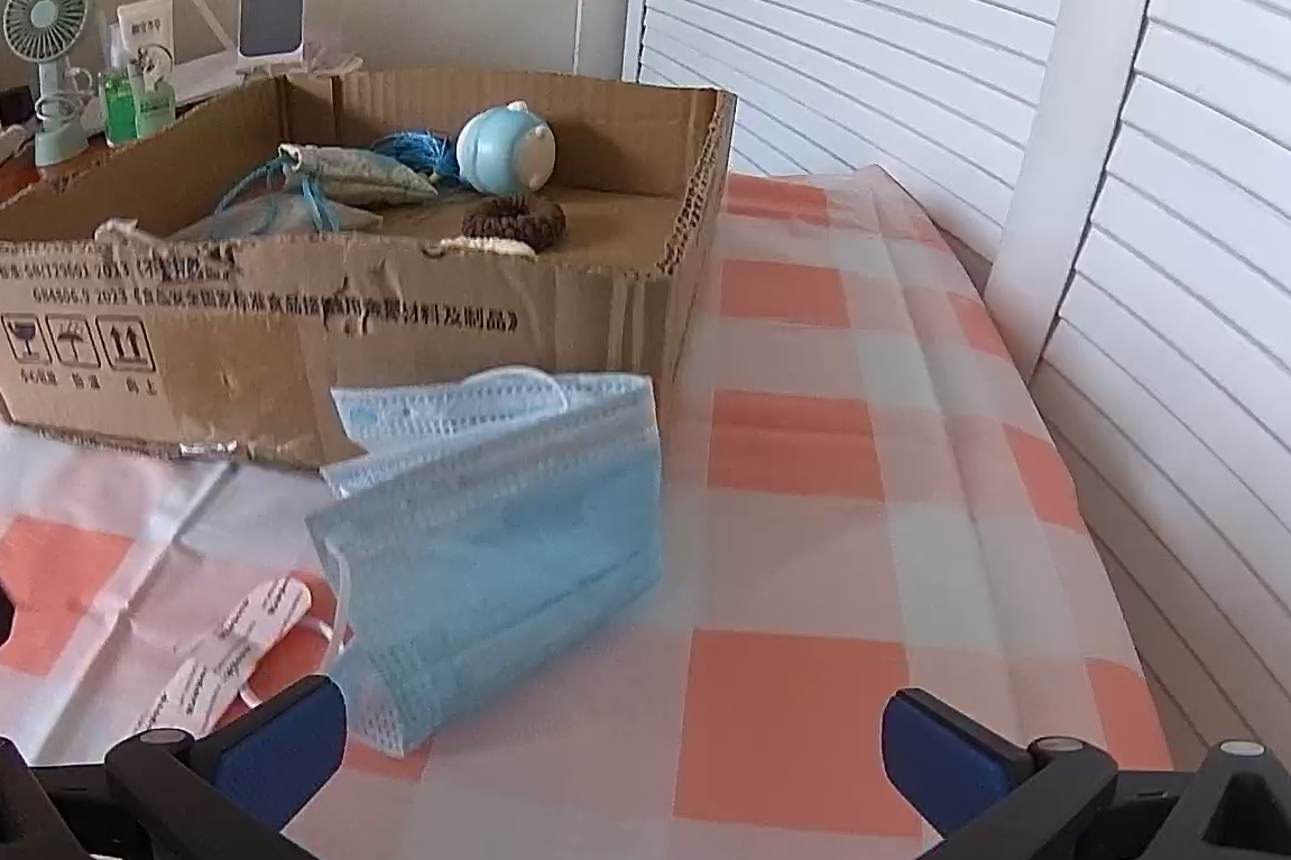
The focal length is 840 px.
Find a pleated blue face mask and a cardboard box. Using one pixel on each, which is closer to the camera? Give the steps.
Pleated blue face mask: pixel (491, 523), depth: about 18.7 cm
Cardboard box: pixel (199, 345), depth: about 21.9 cm
Comparison: 18.7 < 21.9
Closer to the camera: pleated blue face mask
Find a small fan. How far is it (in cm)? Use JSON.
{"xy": [49, 7], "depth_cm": 58.2}
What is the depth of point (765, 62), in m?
0.645
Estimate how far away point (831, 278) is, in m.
0.367
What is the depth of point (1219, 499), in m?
0.271
